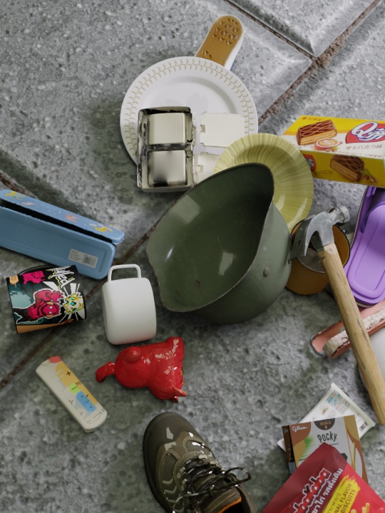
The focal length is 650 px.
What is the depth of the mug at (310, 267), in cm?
107.1
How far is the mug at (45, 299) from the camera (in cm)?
95.7
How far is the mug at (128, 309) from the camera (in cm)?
95.3
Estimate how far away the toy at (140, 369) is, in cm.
92.7
